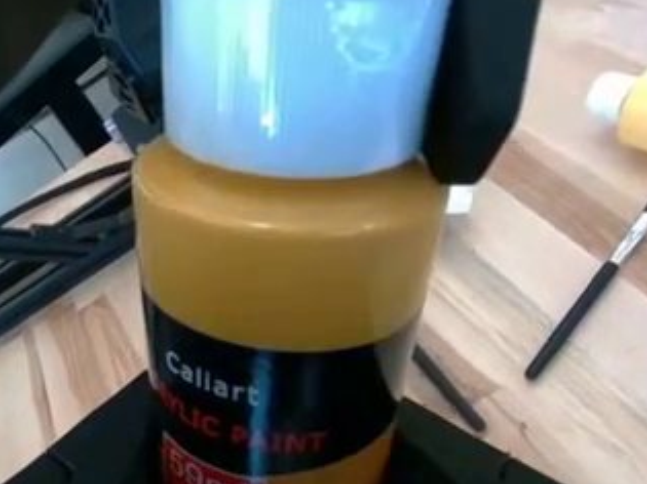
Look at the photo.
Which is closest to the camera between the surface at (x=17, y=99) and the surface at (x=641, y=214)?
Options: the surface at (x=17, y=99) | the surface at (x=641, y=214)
the surface at (x=641, y=214)
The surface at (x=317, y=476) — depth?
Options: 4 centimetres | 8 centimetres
8 centimetres
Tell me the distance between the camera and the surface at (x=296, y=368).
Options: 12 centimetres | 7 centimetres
7 centimetres
